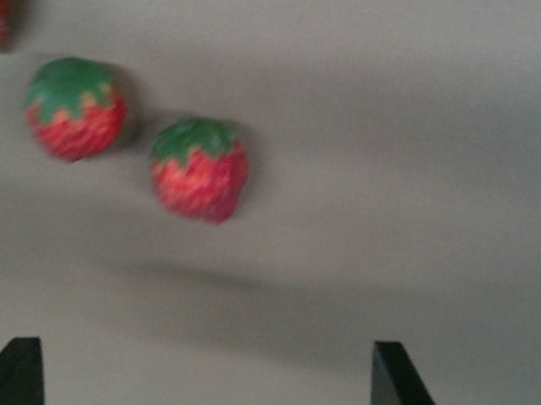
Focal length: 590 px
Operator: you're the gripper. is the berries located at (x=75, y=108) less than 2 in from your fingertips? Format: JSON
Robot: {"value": false}
